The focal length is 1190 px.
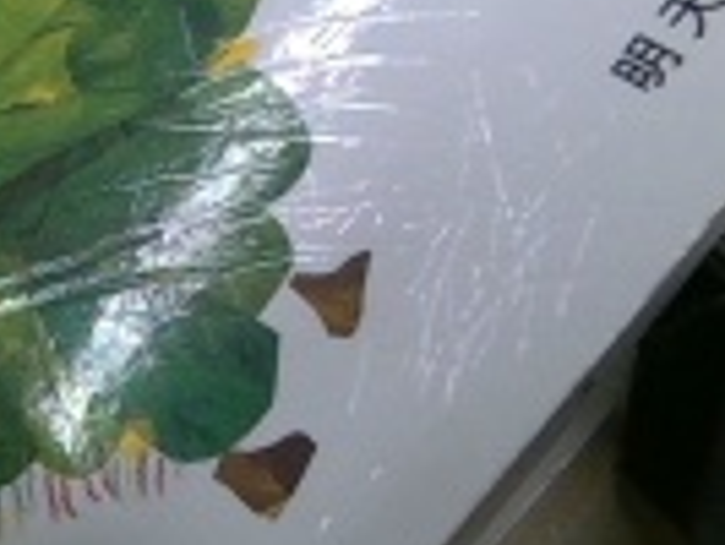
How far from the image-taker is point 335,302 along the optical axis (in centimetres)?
8.3

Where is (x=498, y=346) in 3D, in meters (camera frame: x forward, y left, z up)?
(0.081, -0.008, -0.005)

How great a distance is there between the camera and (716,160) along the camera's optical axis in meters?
0.083

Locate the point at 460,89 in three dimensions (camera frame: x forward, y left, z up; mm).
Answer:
(87, -7, 13)

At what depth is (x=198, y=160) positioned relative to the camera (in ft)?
0.288

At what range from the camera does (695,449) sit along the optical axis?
0.091 m

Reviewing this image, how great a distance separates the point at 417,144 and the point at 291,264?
0.012 metres

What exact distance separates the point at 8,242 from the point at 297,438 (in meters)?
0.027

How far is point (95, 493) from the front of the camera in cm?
8.2

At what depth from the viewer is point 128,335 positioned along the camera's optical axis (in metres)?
0.085

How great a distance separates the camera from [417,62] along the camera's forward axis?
8.8 cm

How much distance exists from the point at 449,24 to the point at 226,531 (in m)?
0.039

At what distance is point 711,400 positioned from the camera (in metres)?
0.089

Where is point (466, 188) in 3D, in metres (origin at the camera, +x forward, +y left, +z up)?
(0.085, -0.007, 0.006)

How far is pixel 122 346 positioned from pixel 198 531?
0.014 metres

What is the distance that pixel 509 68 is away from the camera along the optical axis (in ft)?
0.284

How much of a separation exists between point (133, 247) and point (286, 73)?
0.017 m
